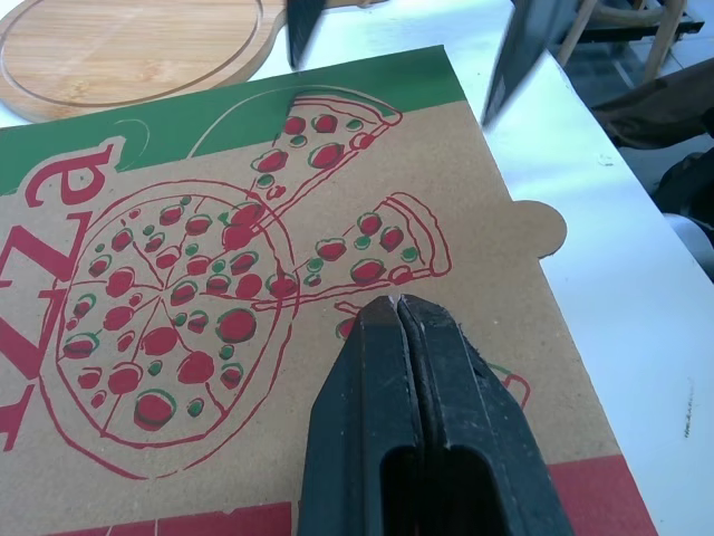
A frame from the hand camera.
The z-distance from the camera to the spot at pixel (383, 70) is 16.9 cm.
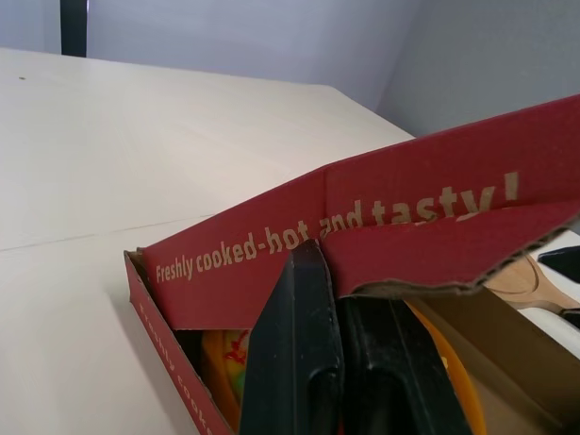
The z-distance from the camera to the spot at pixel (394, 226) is 7.9 cm.
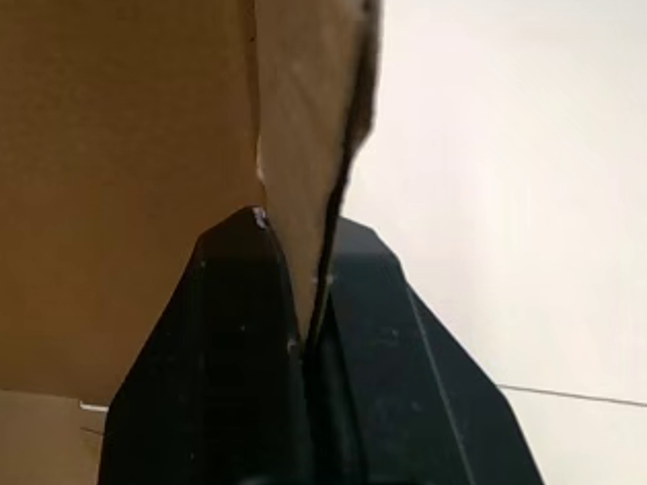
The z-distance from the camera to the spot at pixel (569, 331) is 29.9 cm.
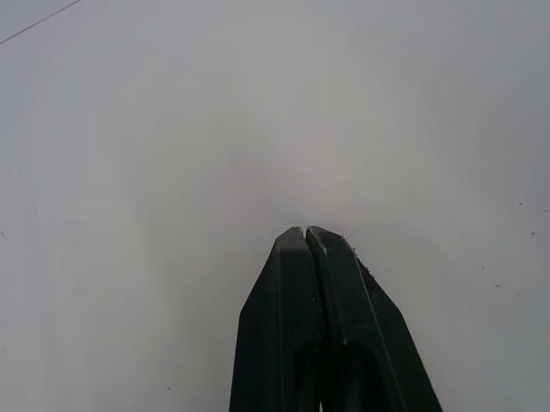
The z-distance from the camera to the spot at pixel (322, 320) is 6.0 cm.
